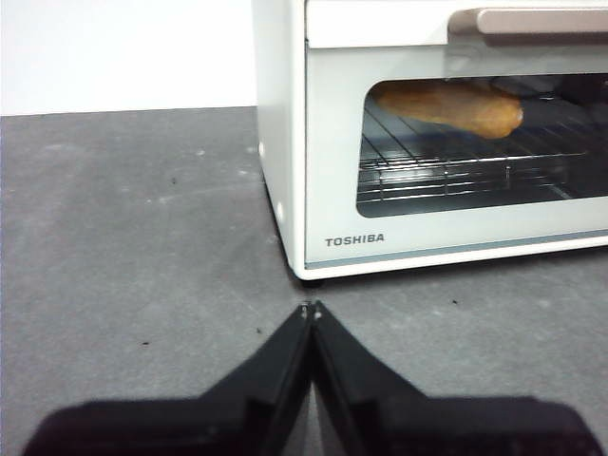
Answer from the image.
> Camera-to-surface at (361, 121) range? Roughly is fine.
0.24 m
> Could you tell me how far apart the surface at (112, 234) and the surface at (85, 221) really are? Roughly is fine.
0.04 m
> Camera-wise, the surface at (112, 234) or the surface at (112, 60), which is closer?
the surface at (112, 234)
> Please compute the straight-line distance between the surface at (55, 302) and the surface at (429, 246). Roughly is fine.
0.27 m
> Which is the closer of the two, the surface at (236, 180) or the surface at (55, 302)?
the surface at (55, 302)
